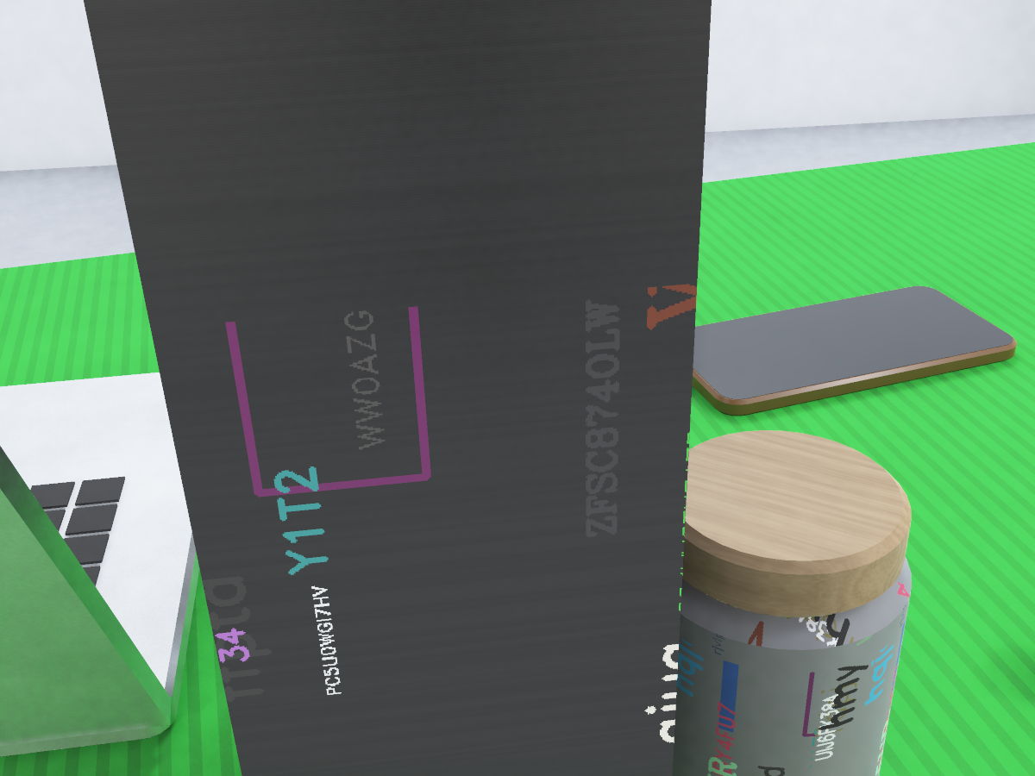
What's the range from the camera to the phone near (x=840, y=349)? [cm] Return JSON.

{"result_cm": 53.8}

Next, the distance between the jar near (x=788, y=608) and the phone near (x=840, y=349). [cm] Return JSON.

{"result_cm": 31.7}

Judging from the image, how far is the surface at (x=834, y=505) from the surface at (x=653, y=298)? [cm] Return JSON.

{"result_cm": 15.0}

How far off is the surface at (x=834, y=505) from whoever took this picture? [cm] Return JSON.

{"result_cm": 25.4}

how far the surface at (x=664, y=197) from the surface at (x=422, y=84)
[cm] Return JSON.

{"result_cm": 2.6}

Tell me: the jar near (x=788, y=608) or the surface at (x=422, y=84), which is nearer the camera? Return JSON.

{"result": "surface at (x=422, y=84)"}

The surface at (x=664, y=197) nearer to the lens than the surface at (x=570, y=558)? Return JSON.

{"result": true}

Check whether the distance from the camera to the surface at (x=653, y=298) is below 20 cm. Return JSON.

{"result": true}

